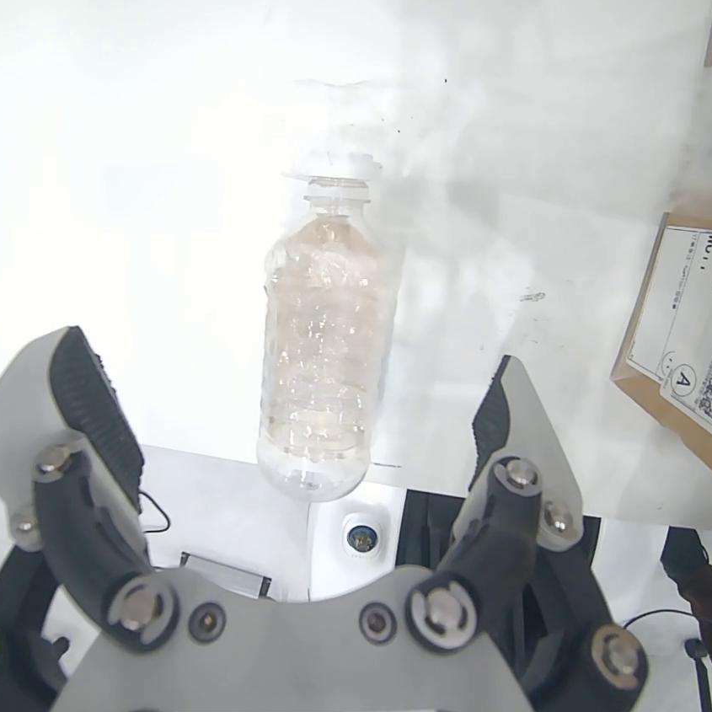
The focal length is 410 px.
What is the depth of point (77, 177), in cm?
23.9
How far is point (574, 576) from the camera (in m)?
0.074
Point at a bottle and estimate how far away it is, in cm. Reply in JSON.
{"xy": [329, 306], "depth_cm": 18.8}
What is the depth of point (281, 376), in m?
0.206
